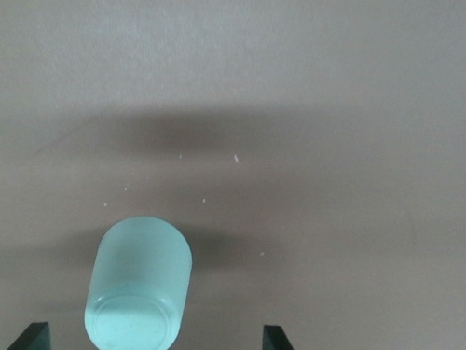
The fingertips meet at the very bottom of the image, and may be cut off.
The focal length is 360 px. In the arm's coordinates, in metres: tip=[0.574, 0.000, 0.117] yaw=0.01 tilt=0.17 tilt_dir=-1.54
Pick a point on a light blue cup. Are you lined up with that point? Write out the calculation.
Light blue cup: at (143, 263)
Where the gripper would land: (164, 279)
Error right in the picture ≈ -0.013 m
Error up in the picture ≈ 0.005 m
Picture right, in the arm's axes = (cos(yaw), sin(yaw)) = (cos(0.01), sin(0.01)) = (1.000, 0.010)
Picture up, in the arm's axes = (-sin(yaw), cos(yaw)) = (-0.010, 1.000)
Move = error right * picture right + error up * picture up = -0.013 * (1.000, 0.010) + 0.005 * (-0.010, 1.000) = (-0.013, 0.005) m
Target = tip + move = (0.574, 0.000) + (-0.013, 0.005) = (0.561, 0.005) m
Distance to move = sqrt((-0.013)^2 + 0.005^2) = 0.014 m
Lined up (within 0.02 m)? 0.014 < 0.02, so yes
